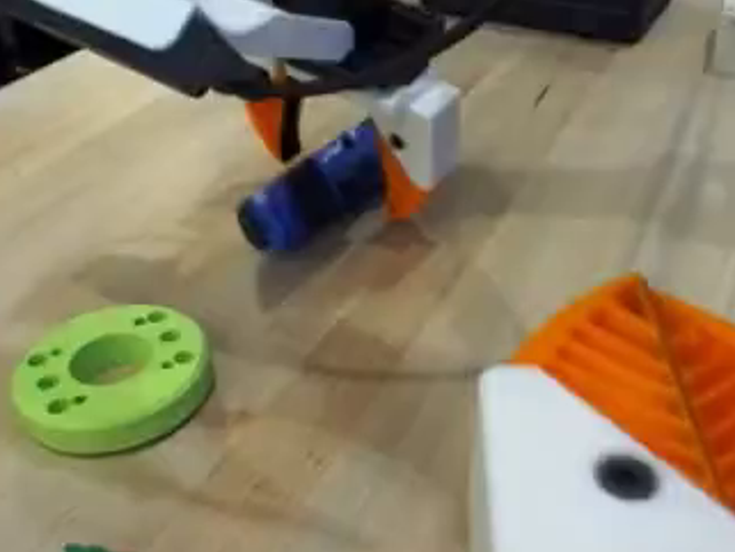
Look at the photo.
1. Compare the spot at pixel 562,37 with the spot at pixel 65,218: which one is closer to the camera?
From the camera's viewpoint, the closer of the spot at pixel 562,37 and the spot at pixel 65,218 is the spot at pixel 65,218.
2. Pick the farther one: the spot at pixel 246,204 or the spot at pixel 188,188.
Between the spot at pixel 246,204 and the spot at pixel 188,188, the one lying at greater depth is the spot at pixel 188,188.
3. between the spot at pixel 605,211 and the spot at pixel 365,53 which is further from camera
Of the spot at pixel 605,211 and the spot at pixel 365,53, the more distant from the viewpoint is the spot at pixel 605,211.
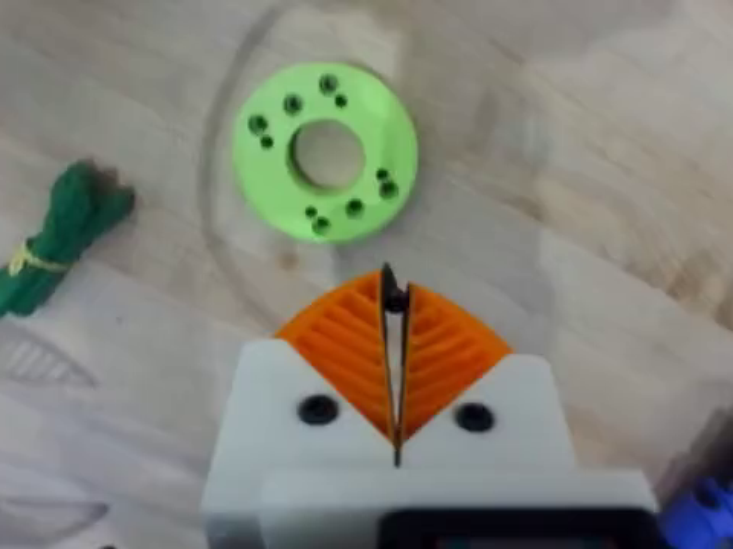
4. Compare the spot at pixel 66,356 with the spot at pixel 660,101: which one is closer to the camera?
From the camera's viewpoint, the closer of the spot at pixel 66,356 and the spot at pixel 660,101 is the spot at pixel 660,101.
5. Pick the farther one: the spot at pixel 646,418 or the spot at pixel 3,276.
Between the spot at pixel 646,418 and the spot at pixel 3,276, the one lying at greater depth is the spot at pixel 646,418.
